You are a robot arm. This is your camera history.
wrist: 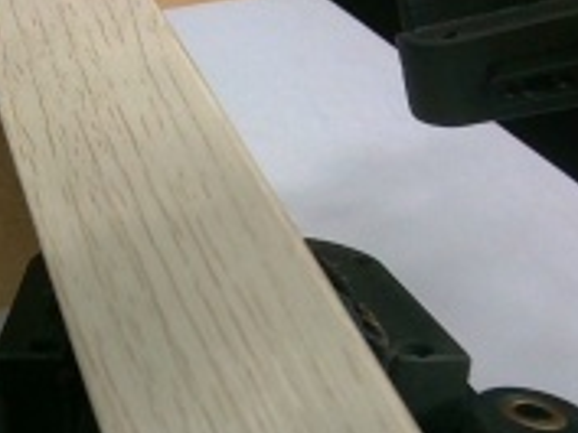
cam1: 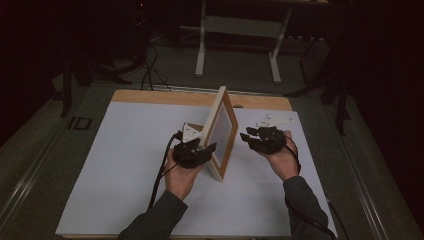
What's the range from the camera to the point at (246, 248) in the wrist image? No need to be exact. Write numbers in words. seven centimetres
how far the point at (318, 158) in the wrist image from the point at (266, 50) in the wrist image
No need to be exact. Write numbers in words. eleven centimetres
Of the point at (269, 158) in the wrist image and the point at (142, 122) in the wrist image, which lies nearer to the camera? the point at (142, 122) in the wrist image
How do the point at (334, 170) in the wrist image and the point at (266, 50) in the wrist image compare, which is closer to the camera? the point at (334, 170) in the wrist image
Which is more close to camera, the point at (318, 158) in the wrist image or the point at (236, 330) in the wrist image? the point at (236, 330) in the wrist image
